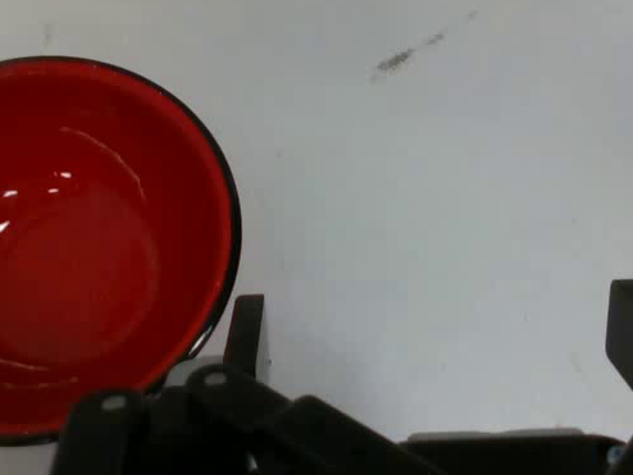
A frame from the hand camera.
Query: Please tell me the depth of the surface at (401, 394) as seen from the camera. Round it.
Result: 14 in
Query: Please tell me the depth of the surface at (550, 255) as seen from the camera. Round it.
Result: 15 in
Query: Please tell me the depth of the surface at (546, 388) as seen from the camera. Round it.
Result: 14 in
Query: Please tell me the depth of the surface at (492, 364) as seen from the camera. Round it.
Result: 14 in
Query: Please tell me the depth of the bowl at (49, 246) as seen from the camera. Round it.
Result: 13 in
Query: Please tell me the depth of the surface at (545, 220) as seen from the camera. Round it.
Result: 15 in
